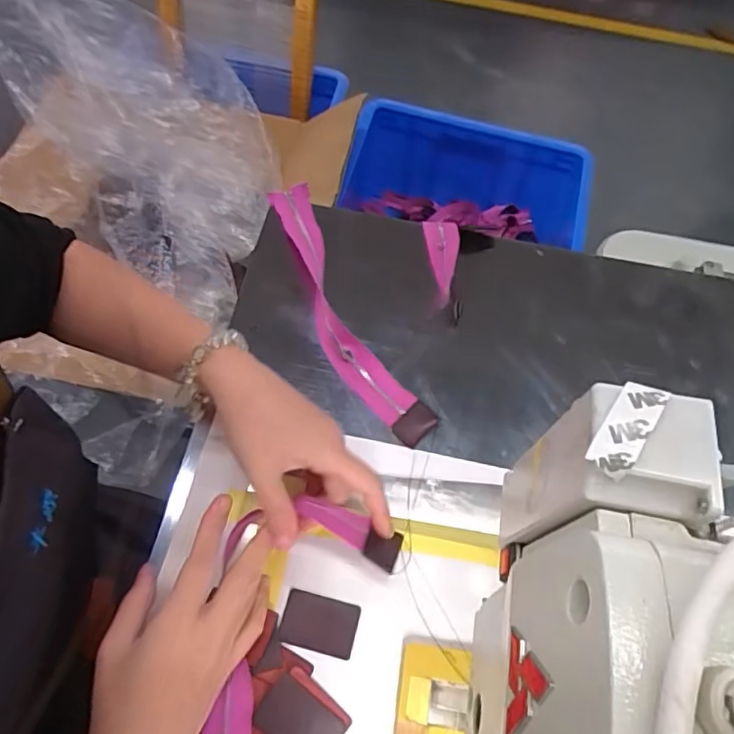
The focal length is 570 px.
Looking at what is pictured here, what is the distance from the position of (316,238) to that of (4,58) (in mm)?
596

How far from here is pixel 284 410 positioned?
1.241 ft

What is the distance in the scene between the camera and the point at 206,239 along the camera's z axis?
2.201 ft

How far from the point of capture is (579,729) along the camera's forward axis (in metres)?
0.168

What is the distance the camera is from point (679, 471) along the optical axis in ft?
0.647

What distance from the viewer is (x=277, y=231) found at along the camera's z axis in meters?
0.543

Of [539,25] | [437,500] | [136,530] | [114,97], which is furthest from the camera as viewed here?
[539,25]

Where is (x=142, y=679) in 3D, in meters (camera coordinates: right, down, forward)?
(-0.122, 0.170, 0.309)

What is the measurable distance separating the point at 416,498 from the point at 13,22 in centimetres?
84.8

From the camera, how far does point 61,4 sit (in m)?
0.772

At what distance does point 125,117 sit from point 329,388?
1.802 feet

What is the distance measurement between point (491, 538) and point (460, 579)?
4.8 cm

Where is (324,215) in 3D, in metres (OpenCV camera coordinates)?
(-0.041, -0.147, 0.555)

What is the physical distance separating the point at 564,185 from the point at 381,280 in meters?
0.525

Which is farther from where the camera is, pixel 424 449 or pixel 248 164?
pixel 248 164

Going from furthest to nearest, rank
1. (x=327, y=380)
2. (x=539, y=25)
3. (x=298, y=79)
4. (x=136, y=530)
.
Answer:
(x=539, y=25) > (x=298, y=79) > (x=136, y=530) > (x=327, y=380)

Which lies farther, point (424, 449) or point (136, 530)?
point (136, 530)

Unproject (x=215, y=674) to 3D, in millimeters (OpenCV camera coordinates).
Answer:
(-87, 178, 329)

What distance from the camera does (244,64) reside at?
0.910m

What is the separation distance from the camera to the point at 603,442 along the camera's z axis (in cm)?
20.1

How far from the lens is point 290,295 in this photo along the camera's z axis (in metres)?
0.505

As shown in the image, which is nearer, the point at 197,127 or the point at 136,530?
the point at 136,530

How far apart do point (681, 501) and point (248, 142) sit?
768mm
